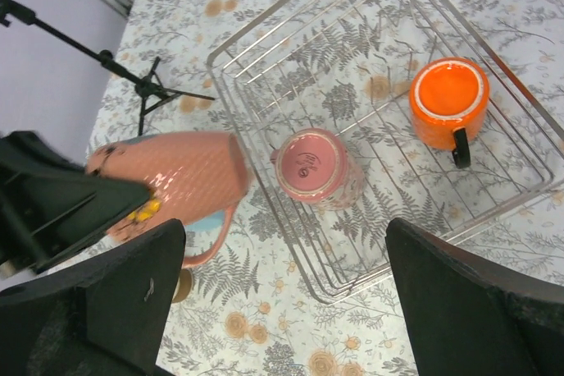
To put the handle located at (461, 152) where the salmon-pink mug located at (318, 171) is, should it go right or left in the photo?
Left
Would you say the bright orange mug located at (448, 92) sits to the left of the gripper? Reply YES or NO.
NO
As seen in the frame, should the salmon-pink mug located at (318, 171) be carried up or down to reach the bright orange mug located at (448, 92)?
Up
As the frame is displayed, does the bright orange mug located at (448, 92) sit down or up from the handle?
Up
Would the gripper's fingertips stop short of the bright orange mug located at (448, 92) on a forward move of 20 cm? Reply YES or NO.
YES
